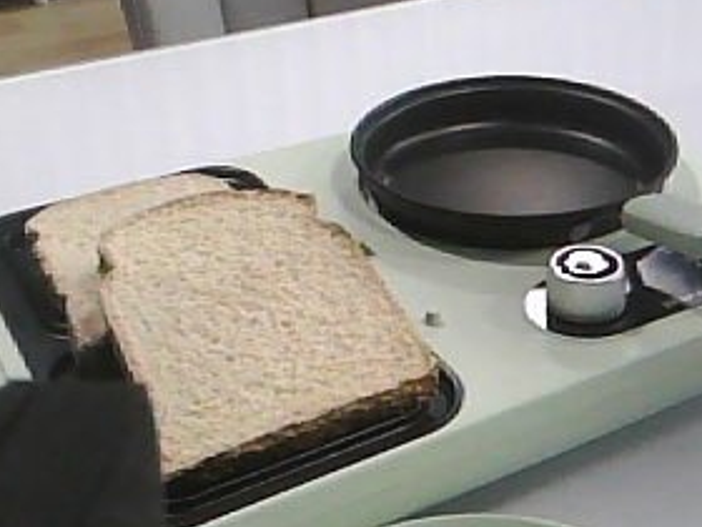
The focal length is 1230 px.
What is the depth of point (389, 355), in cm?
45.7
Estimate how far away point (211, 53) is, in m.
0.930
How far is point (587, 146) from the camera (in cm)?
66.2
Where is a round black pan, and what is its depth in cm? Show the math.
Pixel: (492, 161)
Edge pixels: (354, 161), (675, 161)
Apparent size = 675 - 354 = 321 px
Physical size: about 15.8 cm
Distance = focal length * physical size / apparent size = 1230 * 15.8 / 321 = 60.5 cm
